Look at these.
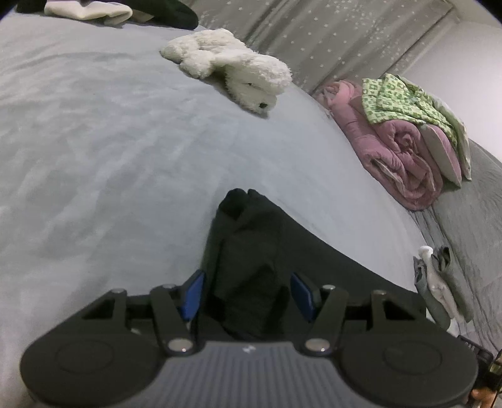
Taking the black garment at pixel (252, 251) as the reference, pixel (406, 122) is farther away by 58.1cm.
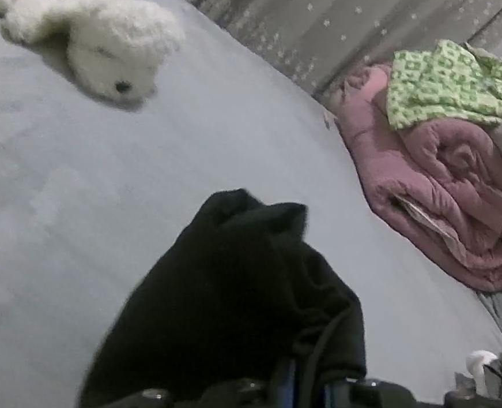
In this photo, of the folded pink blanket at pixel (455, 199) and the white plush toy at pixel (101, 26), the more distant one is the folded pink blanket.
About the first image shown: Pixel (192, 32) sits 69.0cm from the camera.
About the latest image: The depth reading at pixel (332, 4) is 215.9cm.
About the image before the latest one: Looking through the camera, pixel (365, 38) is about 154.0cm away.
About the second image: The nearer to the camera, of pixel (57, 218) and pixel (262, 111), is pixel (57, 218).
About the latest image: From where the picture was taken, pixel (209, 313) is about 15.9cm away.
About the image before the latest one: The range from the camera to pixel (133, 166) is 16.9cm.
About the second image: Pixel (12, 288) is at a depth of 22.1cm.
